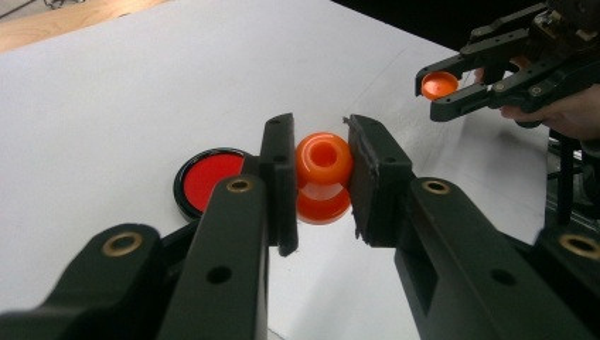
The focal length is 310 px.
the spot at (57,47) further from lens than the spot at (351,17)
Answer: no
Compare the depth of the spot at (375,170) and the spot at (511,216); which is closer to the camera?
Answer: the spot at (375,170)
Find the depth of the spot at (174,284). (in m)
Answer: 0.063 meters
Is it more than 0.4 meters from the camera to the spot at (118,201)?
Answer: no
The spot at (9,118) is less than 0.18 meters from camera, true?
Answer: no
